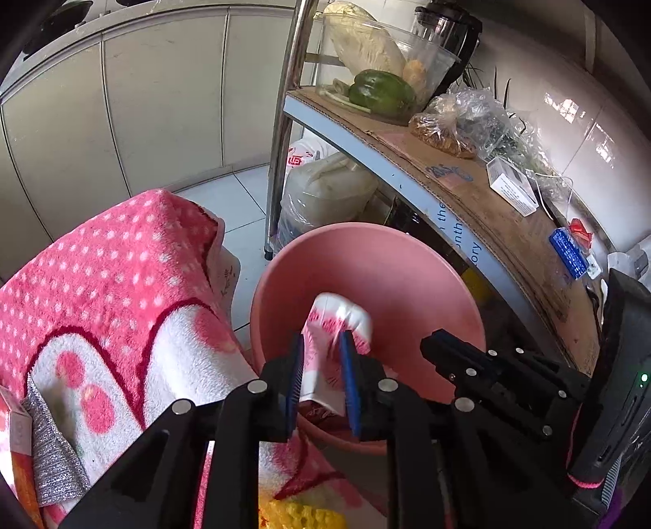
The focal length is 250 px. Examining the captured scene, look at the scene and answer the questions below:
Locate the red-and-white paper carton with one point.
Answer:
[326, 346]

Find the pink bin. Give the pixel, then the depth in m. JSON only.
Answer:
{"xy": [407, 277], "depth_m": 0.296}

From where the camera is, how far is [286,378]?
0.279ft

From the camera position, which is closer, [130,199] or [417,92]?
[130,199]

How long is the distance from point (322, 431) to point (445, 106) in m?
0.423

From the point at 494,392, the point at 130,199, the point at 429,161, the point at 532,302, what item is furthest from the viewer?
the point at 429,161

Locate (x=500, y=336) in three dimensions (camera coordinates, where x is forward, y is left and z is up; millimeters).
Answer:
(474, -416, -140)

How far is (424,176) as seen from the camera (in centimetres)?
25.3

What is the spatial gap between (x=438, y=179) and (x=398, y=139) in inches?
3.60

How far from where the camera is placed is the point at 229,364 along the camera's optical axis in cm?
12.4

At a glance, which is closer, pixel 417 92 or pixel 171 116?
pixel 417 92

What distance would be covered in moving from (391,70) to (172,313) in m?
0.435

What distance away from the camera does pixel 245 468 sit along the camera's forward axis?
1.74 inches

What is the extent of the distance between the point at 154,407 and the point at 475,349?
205mm

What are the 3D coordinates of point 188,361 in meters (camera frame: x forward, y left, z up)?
(0.116, 0.073, -0.046)

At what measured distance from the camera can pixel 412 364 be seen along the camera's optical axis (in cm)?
32.5

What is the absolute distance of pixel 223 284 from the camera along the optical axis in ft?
0.986

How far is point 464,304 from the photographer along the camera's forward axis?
9.43 inches

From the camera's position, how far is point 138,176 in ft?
2.187
